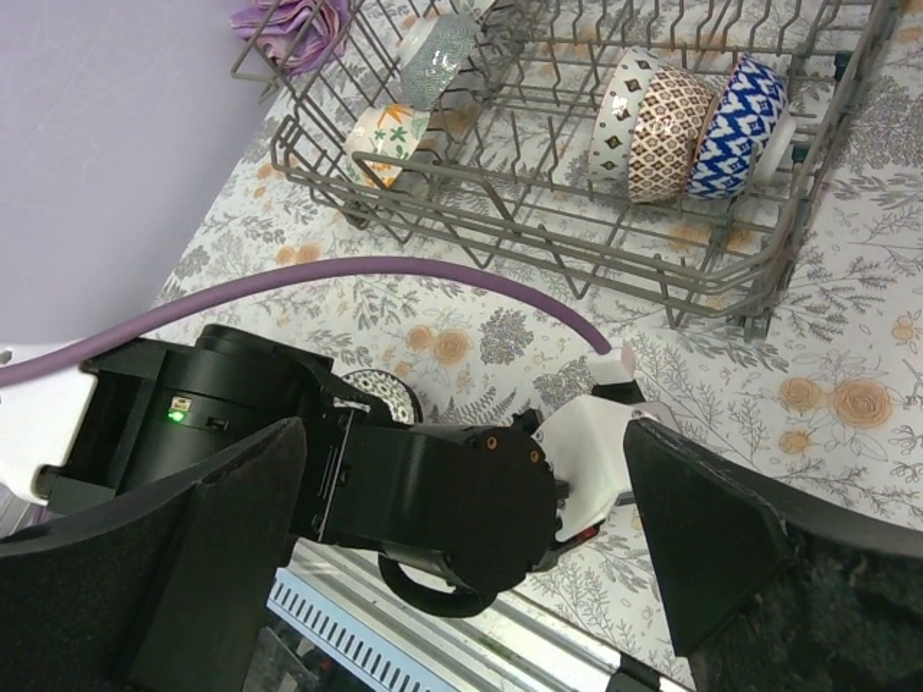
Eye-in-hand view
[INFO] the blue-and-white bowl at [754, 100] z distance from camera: 40 centimeters
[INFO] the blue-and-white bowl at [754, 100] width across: 5 centimeters
